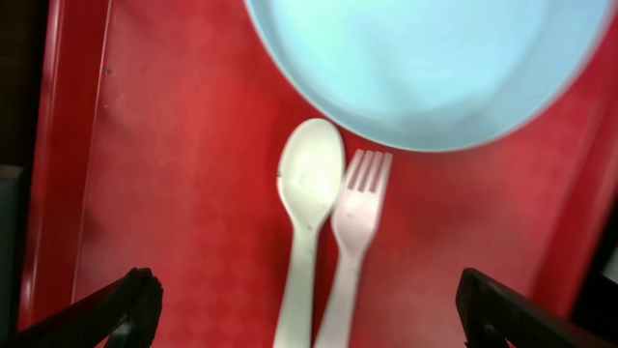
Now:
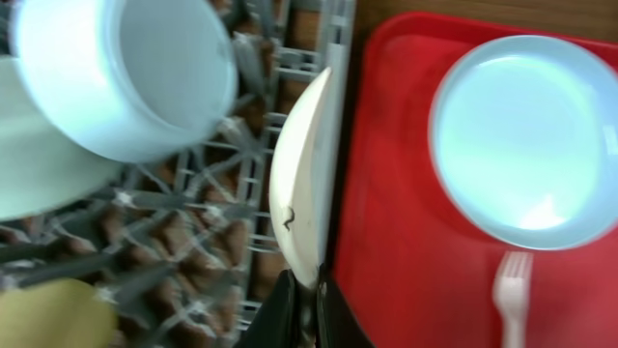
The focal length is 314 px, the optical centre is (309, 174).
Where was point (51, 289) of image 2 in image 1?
out of view
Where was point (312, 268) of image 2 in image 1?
moved
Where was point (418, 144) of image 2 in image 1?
out of view
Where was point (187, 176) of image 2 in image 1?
out of view
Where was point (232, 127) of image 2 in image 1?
out of view
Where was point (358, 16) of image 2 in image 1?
out of view
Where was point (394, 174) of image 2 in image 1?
out of view
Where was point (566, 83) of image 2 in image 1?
out of view
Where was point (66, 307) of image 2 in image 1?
out of view
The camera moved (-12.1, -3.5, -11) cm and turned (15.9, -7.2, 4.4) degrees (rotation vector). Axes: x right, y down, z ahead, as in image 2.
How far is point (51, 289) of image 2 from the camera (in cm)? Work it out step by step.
Match in image 1: out of view, so can't triangulate
Depth by eye ~ 19.7 cm
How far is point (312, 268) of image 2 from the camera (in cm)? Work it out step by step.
Match in image 1: it moved, so can't triangulate
Depth by eye ~ 8.8 cm
